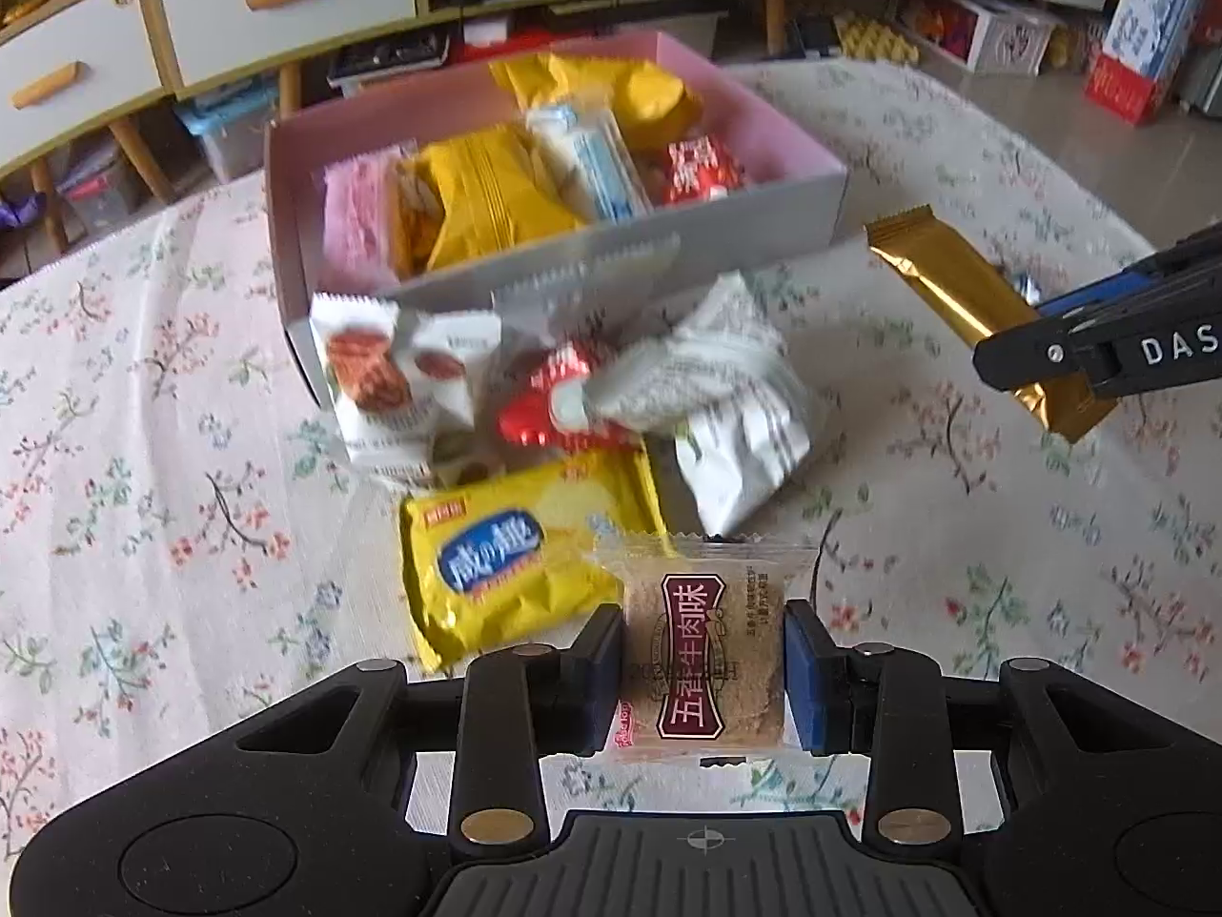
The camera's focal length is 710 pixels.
Input: If the red candy at pixel (704, 173) were knocked directly away from the yellow cracker pack at pixel (498, 564), would it slide toward the left or right edge of the picture?
A) left B) right
Output: B)
Input: If a fog effect that thickens with distance were added to this image, which of the small brown biscuit packet at pixel (699, 689) or the red candy at pixel (704, 173) would look more washed out?
A) the small brown biscuit packet B) the red candy
Output: B)
Input: Keeping the small brown biscuit packet at pixel (699, 689) visible while masking the yellow cracker pack at pixel (498, 564), from which side of the image should a card slide in: left or right?
A) left B) right
Output: A)
Input: Towing the red candy at pixel (704, 173) and the yellow cracker pack at pixel (498, 564) away from the lens together, is the red candy at pixel (704, 173) the trailing one?
A) yes B) no
Output: B)
